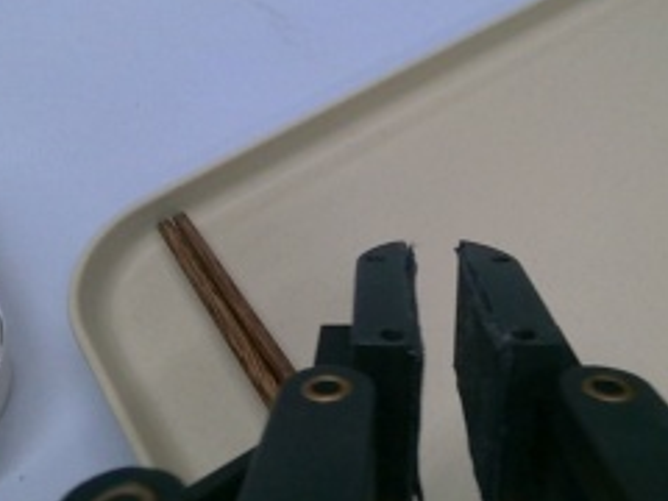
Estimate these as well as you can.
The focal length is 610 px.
The surface at column 427, row 243 appears at a camera distance of 18.4 cm.
The surface at column 366, row 226 is at a depth of 19.0 cm.
From the lens, the surface at column 4, row 45 is about 26.8 cm away.
The picture puts the surface at column 368, row 6 at a depth of 26.7 cm.
Measured in 3D, the distance from the surface at column 368, row 6 to the surface at column 427, row 243 is 13.4 cm.
